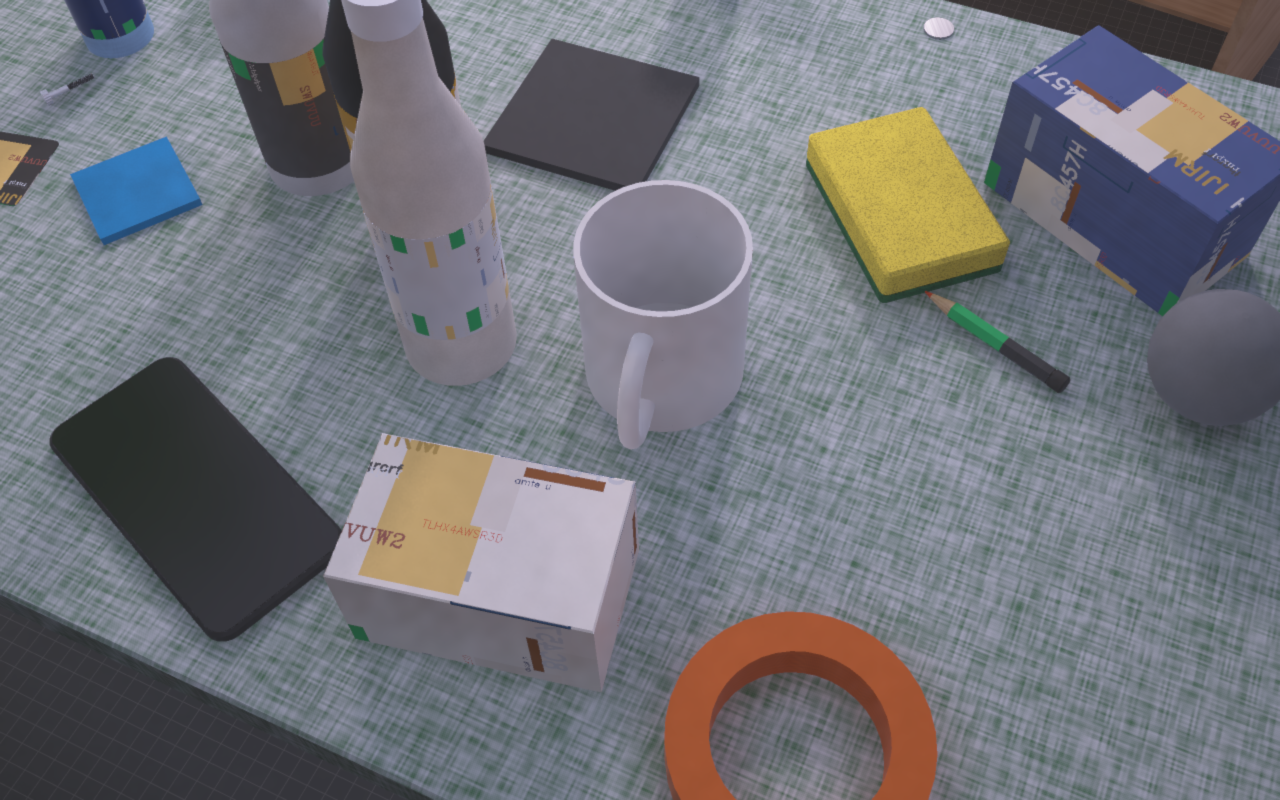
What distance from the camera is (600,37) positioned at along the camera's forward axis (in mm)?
817

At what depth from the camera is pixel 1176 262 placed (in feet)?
2.14

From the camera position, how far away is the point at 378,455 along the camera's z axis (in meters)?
0.57

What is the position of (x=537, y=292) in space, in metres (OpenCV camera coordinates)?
(-0.056, -0.059, 0.701)

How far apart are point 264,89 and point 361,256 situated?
0.336 ft

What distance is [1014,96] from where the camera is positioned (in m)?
0.68

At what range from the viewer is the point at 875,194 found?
703 mm

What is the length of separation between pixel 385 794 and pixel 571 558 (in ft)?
2.43

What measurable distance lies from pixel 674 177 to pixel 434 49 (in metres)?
0.19

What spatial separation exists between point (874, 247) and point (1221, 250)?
175 mm

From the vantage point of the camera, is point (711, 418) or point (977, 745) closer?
point (977, 745)

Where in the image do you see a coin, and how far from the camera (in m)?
[938,28], 0.811 m

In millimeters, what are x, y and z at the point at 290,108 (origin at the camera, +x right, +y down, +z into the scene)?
(-188, -157, 690)

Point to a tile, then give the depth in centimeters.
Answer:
[135,190], 74.4 centimeters

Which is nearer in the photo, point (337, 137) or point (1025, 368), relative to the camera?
point (1025, 368)

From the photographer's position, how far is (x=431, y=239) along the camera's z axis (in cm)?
57.3

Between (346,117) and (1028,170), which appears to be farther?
(1028,170)

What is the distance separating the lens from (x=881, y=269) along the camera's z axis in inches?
26.58

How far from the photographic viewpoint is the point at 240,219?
73.7 centimetres
